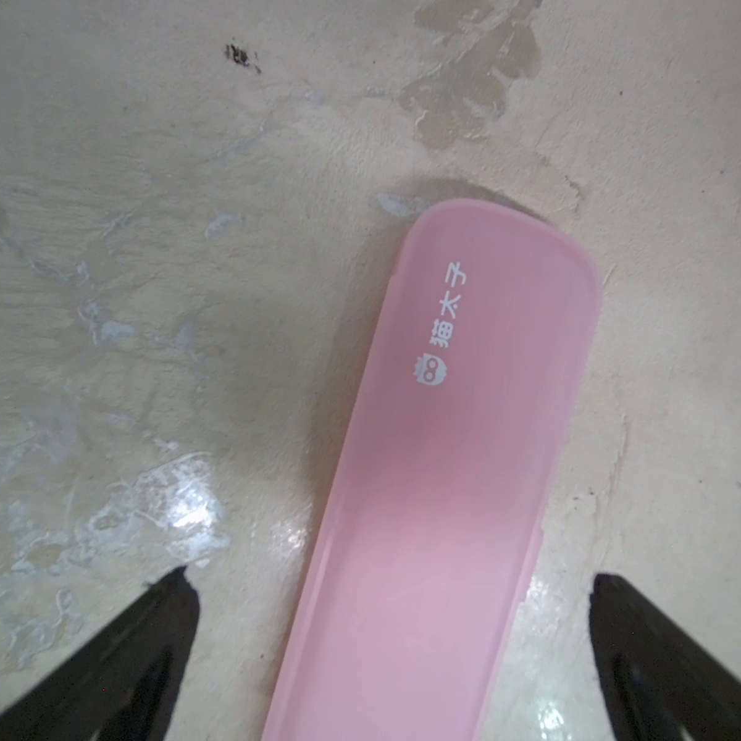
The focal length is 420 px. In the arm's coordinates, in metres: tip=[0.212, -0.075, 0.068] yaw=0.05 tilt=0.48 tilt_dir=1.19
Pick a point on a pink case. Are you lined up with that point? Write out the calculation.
Pink case: at (430, 533)
Spot straight below the gripper: (375, 524)
Gap right in the image ≈ 0.018 m
Gap up in the image ≈ -0.005 m
Image right, in the arm's axes = (cos(yaw), sin(yaw)) = (cos(0.05), sin(0.05)) = (0.999, 0.050)
Image up, in the arm's axes = (-sin(yaw), cos(yaw)) = (-0.050, 0.999)
Move = gap right · image right + gap up · image up = 0.018 · (0.999, 0.050) + (-0.005) · (-0.050, 0.999) = (0.018, -0.004) m
New position = tip + move = (0.212, -0.075) + (0.018, -0.004) = (0.230, -0.079) m
Length of the move = √(0.018² + (-0.004)²) = 0.018 m
Lined up (within 0.02 m)? 0.018 < 0.02, so yes
